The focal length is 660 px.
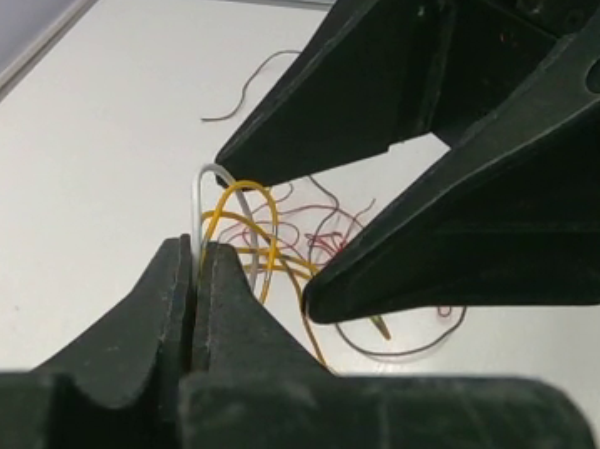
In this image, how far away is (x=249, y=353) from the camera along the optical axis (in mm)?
84

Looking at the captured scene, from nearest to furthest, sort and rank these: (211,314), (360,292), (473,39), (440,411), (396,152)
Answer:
(440,411) → (211,314) → (360,292) → (473,39) → (396,152)

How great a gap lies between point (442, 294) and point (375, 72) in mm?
67

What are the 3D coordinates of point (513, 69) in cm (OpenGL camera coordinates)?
(5.9, 4.3, -18.5)

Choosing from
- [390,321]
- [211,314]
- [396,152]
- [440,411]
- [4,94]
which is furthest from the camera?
[4,94]

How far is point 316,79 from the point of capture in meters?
0.180

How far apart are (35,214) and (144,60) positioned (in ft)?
0.770

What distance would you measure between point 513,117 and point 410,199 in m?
0.027

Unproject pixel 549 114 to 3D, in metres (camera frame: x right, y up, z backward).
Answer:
(0.049, 0.022, -0.134)

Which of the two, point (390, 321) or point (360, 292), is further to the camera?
point (390, 321)

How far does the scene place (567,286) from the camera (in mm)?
165

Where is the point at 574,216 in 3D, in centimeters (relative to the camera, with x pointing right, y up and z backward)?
(6.3, 0.2, -15.8)

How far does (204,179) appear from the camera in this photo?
58.8 cm

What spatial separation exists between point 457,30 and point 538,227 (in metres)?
0.069

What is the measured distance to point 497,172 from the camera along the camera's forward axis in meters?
0.139

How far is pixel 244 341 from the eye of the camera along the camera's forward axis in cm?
8.9

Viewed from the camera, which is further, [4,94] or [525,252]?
[4,94]

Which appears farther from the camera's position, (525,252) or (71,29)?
(71,29)

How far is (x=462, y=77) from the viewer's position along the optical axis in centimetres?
20.0

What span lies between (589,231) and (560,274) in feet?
0.040

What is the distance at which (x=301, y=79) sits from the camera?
17.8 centimetres

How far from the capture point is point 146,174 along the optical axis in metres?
0.601

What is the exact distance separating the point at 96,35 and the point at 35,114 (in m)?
0.146
